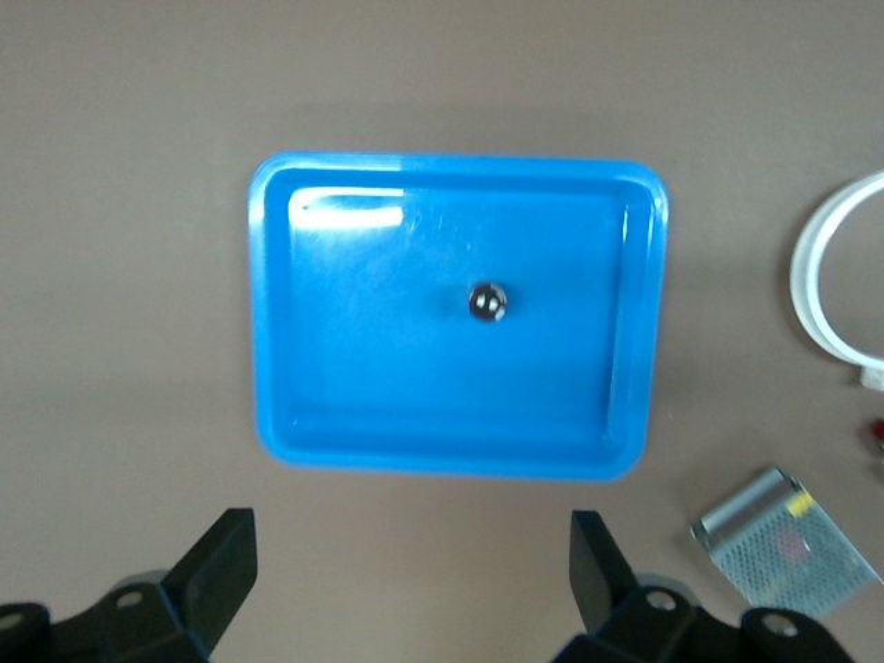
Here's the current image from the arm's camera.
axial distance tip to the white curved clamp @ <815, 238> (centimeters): 27.3
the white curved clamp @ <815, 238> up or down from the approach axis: up
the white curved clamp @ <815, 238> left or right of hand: right
